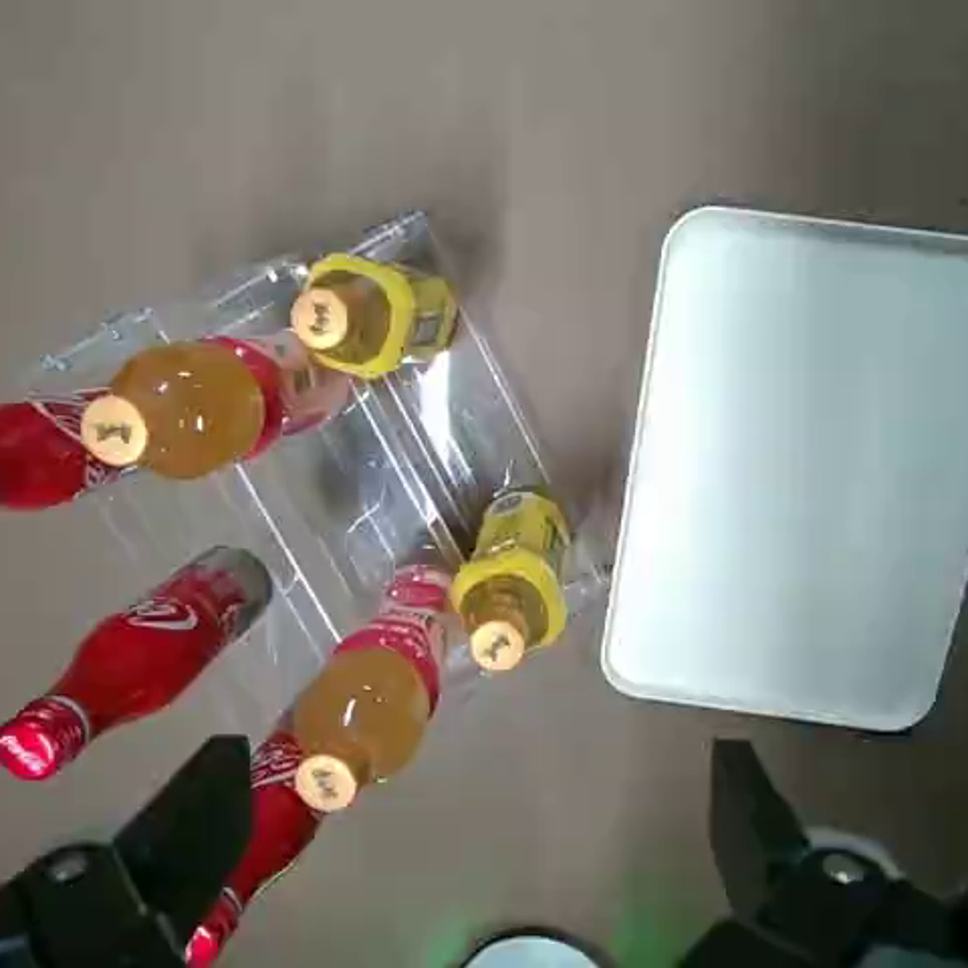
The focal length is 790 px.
Q: How far away does the red cola bottle at (142, 656) sit from the point where this was shot?
A: approximately 36.4cm
Q: Where does the red cola bottle at (142, 656) sit laterally compared with the fingertips?
A: left 17.6cm
